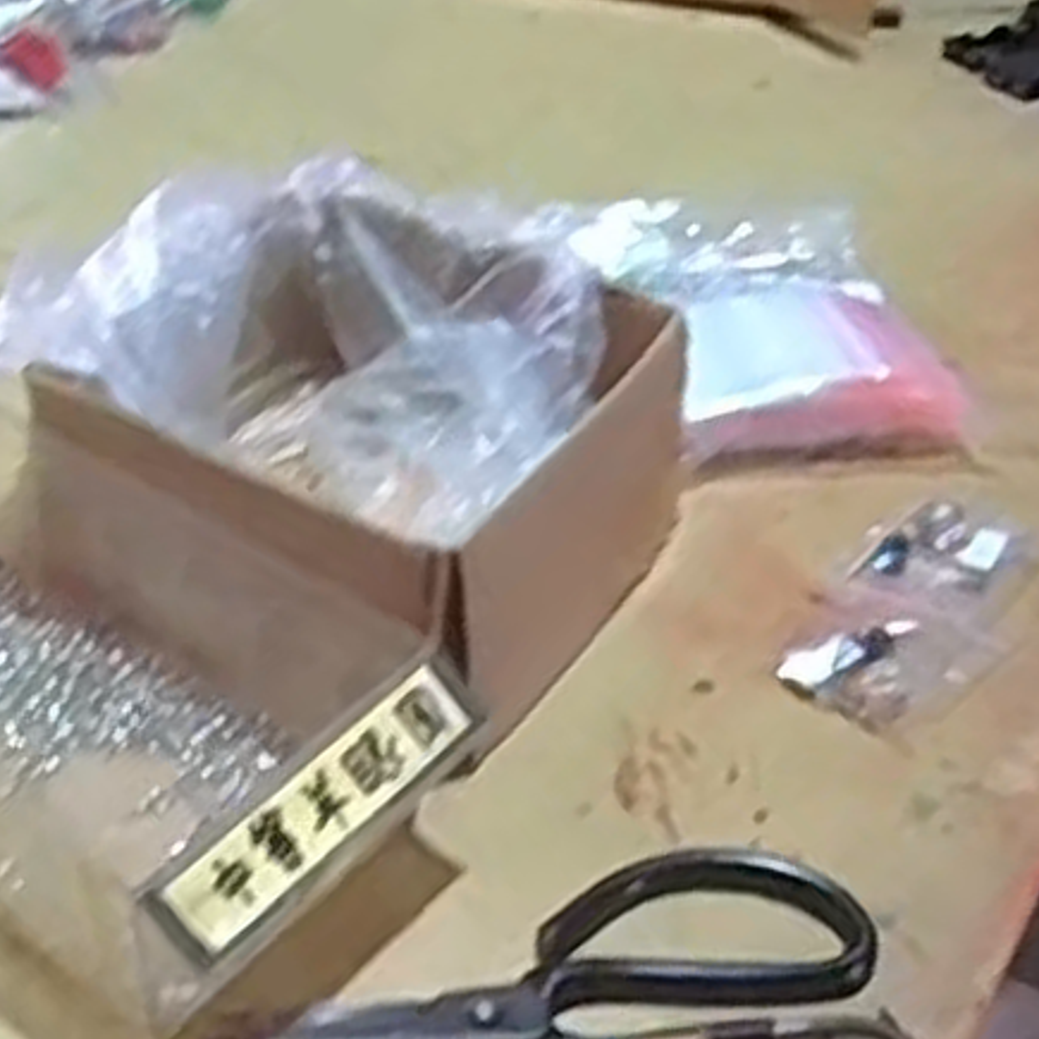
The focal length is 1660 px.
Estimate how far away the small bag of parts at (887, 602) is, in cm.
58.1
